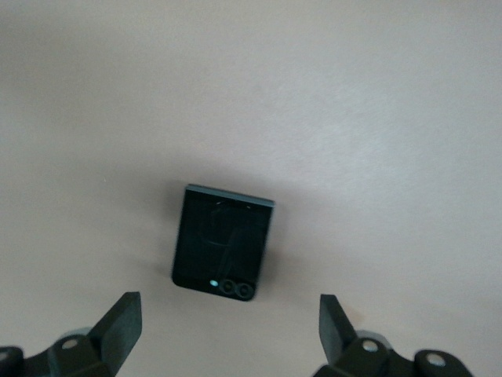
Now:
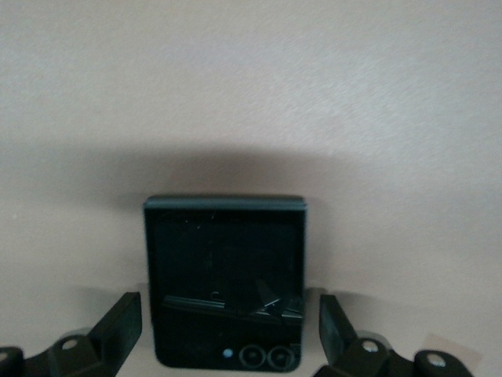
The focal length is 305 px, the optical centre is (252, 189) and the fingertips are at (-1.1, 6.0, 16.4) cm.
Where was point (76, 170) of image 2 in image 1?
[147, 161]
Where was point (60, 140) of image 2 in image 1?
[142, 143]
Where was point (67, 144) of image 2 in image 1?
[145, 145]
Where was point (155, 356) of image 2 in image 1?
[171, 278]
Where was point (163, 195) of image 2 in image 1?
[196, 185]
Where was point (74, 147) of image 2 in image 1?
[149, 148]
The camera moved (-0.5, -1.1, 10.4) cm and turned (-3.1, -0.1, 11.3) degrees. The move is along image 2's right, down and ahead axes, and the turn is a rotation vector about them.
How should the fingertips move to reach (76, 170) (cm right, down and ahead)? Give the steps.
Same point in image 1: (147, 161)
Lens distortion: small
Without the rotation = (147, 161) rotated by (3.1, 0.1, -11.3) degrees = (142, 166)
Shift in x = 142 - 76 = 66 px
Pixels from centre = 142 - 252 = -110 px
Depth = (focal length * move right - pixels from centre * move ahead) / shift = (305 * (-0.5) - (-110) * 10.4) / 66 = (-152.5 - (-1144)) / 66 = 991.5 / 66 = 15.0 cm
Right of the camera = (x - centre x) * depth / focal length = (76 - 252) * 15.0 / 305 = -8.7 cm
Down from the camera = (y - centre y) * depth / focal length = (170 - 189) * 15.0 / 305 = -0.9 cm
Offset = (right, down, depth) - fingertips = (-8.7, -0.9, 15.0) - (-1.1, 6.0, 16.4) = (-7.6, -6.9, -1.4) cm
Would the fingertips close on that exact spot? no
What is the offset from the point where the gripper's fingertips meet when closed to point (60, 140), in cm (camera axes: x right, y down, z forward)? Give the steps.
Same point in image 1: (142, 143)
Lens distortion: small
Without the rotation = (142, 143) rotated by (3.1, 0.1, -11.3) degrees = (133, 149)
Shift in x = 133 - 60 = 73 px
Pixels from centre = 133 - 252 = -119 px
Depth = (focal length * move right - pixels from centre * move ahead) / shift = (305 * (-0.5) - (-119) * 10.4) / 73 = (-152.5 - (-1237.6)) / 73 = 1085.1 / 73 = 14.9 cm
Right of the camera = (x - centre x) * depth / focal length = (60 - 252) * 14.9 / 305 = -9.4 cm
Down from the camera = (y - centre y) * depth / focal length = (140 - 189) * 14.9 / 305 = -2.4 cm
Offset = (right, down, depth) - fingertips = (-9.4, -2.4, 14.9) - (-1.1, 6.0, 16.4) = (-8.3, -8.4, -1.5) cm
Would the fingertips close on that exact spot? no
